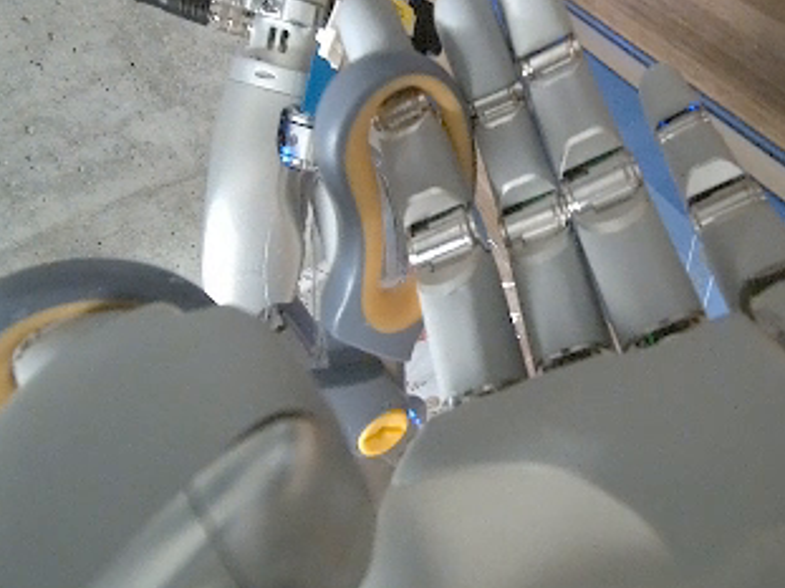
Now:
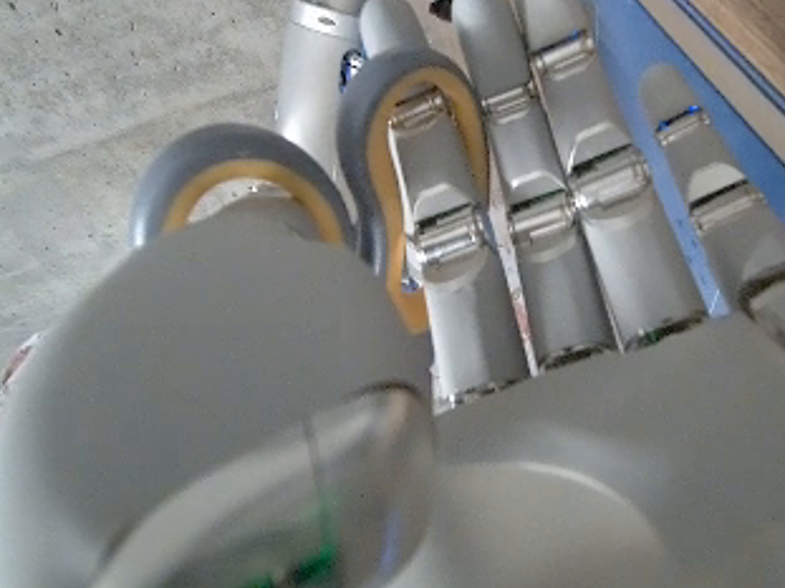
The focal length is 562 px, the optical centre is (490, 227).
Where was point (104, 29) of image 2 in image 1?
out of view
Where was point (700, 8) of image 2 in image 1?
[626, 36]
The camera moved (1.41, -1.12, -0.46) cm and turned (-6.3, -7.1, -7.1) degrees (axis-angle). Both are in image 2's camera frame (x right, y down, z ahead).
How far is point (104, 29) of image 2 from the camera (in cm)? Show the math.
Same point in image 1: out of view, so can't triangulate
Estimated depth ≈ 81.3 cm
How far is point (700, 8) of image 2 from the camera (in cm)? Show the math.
Same point in image 1: (626, 36)
Lens distortion: small, but non-square pixels can throw off triangulation
Estimated depth ≈ 24.7 cm
